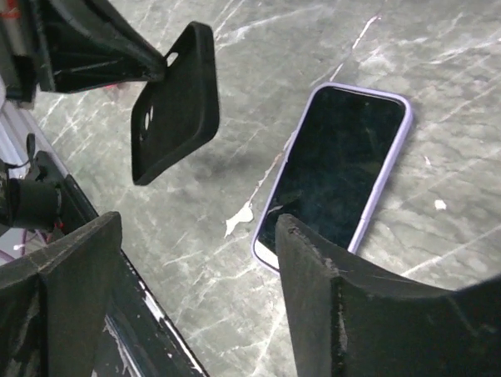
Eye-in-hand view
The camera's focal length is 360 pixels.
Is the claim 'the phone is not on the left side of the photo' correct?
Answer:
yes
Does the left half of the photo contain more or less of the phone than the right half?
Answer:
less
